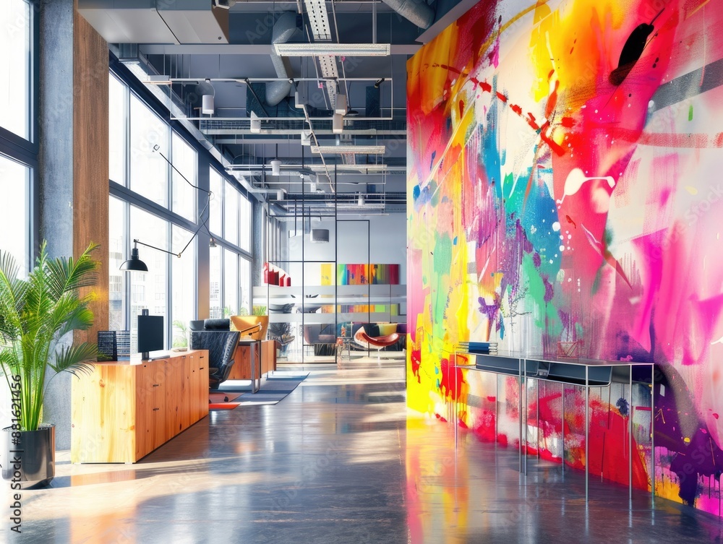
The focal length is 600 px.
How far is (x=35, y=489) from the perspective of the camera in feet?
13.3

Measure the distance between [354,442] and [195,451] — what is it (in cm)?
138

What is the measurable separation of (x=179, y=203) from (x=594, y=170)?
283 inches

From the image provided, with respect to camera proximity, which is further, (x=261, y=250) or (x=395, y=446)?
(x=261, y=250)

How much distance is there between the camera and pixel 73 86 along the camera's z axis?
17.7ft

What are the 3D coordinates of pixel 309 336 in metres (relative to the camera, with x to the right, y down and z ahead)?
(-1.33, 1.66, 15.44)

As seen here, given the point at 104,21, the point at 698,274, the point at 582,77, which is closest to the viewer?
the point at 698,274

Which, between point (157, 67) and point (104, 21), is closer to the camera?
point (104, 21)

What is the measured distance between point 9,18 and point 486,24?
4.33 meters

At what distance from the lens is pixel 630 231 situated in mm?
4148

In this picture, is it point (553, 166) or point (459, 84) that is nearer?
point (553, 166)

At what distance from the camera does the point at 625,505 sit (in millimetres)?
3719

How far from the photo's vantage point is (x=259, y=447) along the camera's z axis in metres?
5.20

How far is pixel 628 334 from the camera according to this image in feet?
13.6

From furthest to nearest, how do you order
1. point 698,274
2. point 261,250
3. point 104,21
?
point 261,250
point 104,21
point 698,274

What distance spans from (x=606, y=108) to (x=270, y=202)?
1307cm

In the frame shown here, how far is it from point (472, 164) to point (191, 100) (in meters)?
5.29

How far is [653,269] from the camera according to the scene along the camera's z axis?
3.97 metres

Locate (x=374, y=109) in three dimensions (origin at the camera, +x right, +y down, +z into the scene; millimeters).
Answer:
(201, -2590, 9539)

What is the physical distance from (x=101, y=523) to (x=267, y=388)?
581 cm

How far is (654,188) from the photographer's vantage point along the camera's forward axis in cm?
398

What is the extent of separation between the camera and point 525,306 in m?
5.22

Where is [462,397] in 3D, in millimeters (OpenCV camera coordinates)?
(1048, 1307, 6227)
